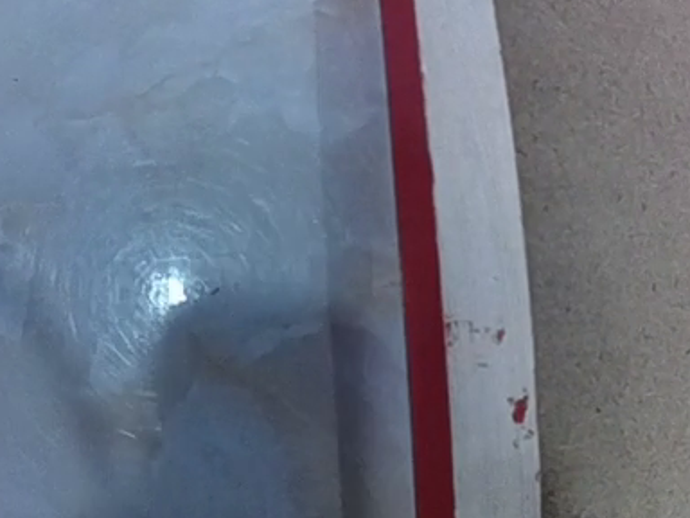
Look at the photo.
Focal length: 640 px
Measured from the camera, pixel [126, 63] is 4.3 in away.
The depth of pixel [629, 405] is 4.4 in.
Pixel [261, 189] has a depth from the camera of 4.4 in.
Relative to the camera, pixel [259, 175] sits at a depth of 4.4 in.
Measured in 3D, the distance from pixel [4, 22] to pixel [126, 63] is 1.1 in.
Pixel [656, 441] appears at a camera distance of 4.4 in.
